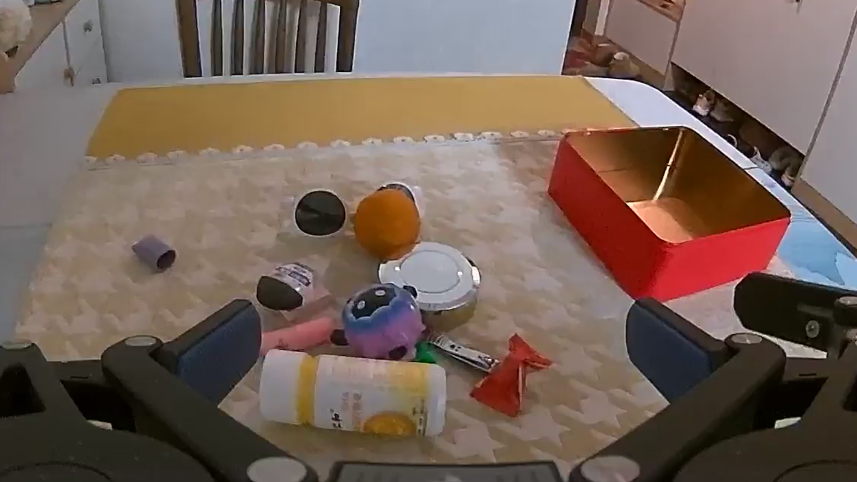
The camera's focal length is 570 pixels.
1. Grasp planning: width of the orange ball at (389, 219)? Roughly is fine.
2 in
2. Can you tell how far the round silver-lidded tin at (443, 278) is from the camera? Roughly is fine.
16 in
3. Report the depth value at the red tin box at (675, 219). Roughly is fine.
23 in
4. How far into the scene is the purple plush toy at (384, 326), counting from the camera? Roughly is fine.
14 in
